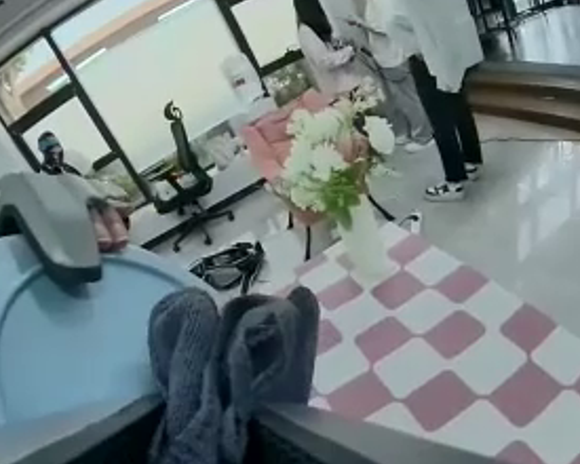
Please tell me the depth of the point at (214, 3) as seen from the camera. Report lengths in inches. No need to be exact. 111 in
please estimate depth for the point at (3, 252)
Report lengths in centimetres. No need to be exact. 12 cm
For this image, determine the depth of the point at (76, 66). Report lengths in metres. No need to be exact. 2.55 m
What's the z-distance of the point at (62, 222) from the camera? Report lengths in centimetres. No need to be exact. 13 cm
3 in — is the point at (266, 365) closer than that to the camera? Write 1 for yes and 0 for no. 0
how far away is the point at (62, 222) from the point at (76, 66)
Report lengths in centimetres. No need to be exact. 356 cm
